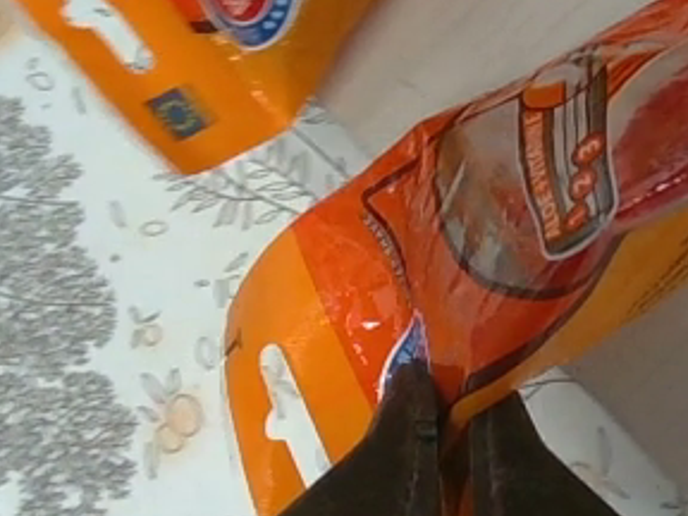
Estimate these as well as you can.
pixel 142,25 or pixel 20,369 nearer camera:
Pixel 142,25
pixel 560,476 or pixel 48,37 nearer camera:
Pixel 560,476
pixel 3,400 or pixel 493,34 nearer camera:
Pixel 493,34
